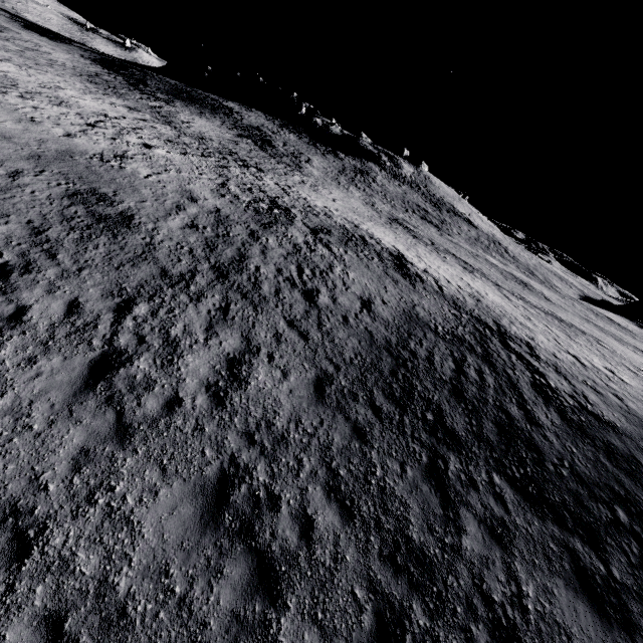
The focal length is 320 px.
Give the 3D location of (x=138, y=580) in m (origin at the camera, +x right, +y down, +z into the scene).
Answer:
(-3.01, 4.24, 5.27)

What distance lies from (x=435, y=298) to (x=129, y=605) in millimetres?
18485

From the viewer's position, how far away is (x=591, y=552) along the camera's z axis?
28.5 feet

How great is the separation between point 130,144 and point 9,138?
6.96m

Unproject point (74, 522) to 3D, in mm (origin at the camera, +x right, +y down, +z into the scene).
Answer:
(-4220, 3446, 5500)

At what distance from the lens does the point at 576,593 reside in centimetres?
767

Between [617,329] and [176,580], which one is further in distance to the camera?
[617,329]

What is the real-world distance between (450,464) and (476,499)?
1041mm

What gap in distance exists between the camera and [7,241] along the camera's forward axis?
945 cm

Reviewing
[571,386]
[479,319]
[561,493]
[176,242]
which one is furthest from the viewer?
[479,319]

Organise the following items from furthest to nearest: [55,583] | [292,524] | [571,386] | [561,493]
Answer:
[571,386] > [561,493] > [292,524] > [55,583]

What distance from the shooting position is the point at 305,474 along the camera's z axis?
25.2ft

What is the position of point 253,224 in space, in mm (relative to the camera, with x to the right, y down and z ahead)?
(-3721, -5320, 17641)

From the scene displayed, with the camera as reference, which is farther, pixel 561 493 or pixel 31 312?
pixel 561 493

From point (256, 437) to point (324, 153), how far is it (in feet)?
227

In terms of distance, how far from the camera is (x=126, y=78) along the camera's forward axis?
53031 millimetres

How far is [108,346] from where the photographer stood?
27.1ft

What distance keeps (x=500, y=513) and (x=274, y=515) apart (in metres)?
6.28

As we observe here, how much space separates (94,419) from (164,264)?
6406 mm

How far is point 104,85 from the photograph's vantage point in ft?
128

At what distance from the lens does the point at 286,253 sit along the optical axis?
645 inches

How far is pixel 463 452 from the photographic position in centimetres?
1000
